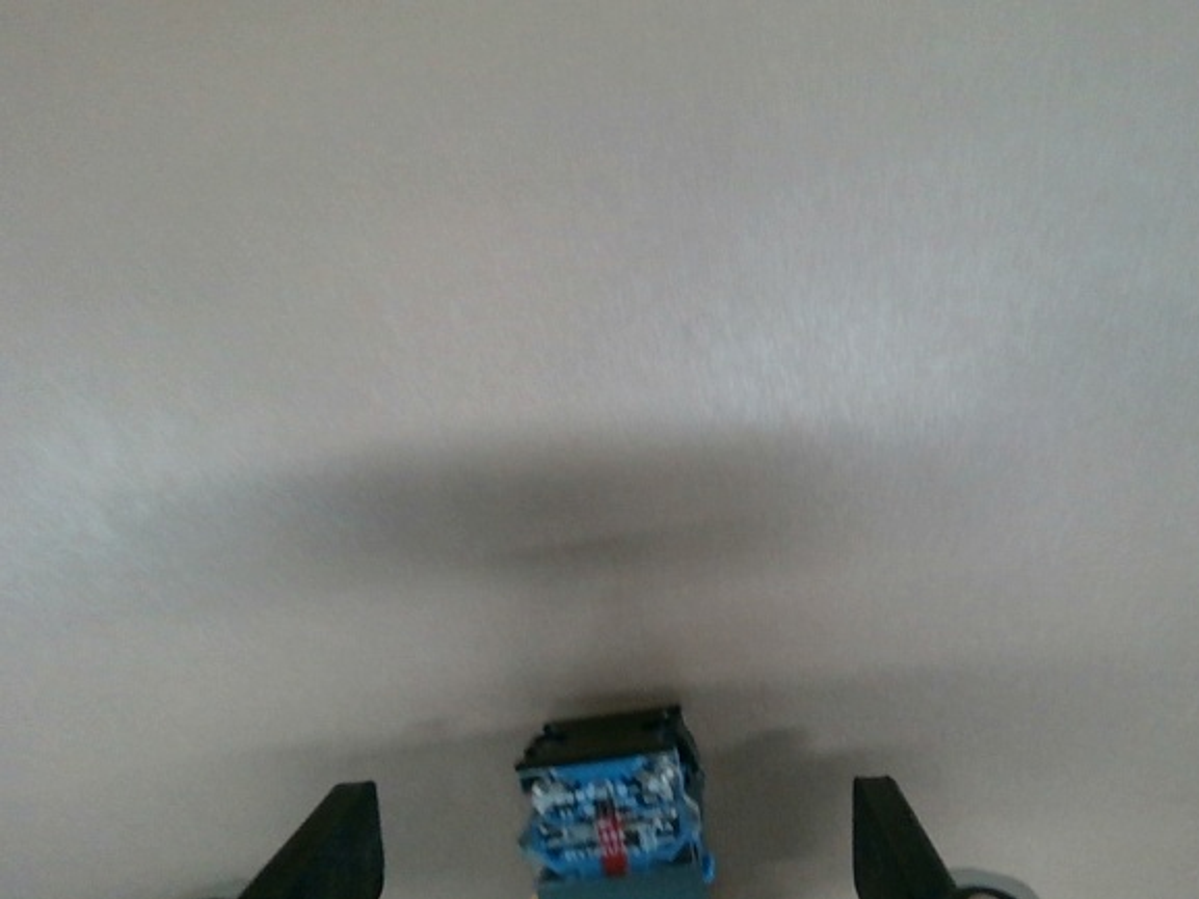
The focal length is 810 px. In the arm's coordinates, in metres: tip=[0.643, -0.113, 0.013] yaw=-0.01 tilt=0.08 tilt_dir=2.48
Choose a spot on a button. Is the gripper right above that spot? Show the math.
Button: pixel (607, 841)
Going straight down, the gripper lands at: (617, 794)
Offset right in the image ≈ -0.001 m
Offset up in the image ≈ -0.005 m
Image right, in the arm's axes = (cos(yaw), sin(yaw)) = (cos(-0.01), sin(-0.01)) = (1.000, -0.010)
Image up, in the arm's axes = (-sin(yaw), cos(yaw)) = (0.010, 1.000)
Move = offset right × image right + offset up × image up = -0.001 × (1.000, -0.010) + (-0.005) × (0.010, 1.000) = (-0.001, -0.005) m
Goal = tip + move = (0.643, -0.113) + (-0.001, -0.005) = (0.642, -0.118) m
Distance to move = √((-0.001)² + (-0.005)²) = 0.005 m
Lined up (within 0.02 m)? 0.005 < 0.02, so yes
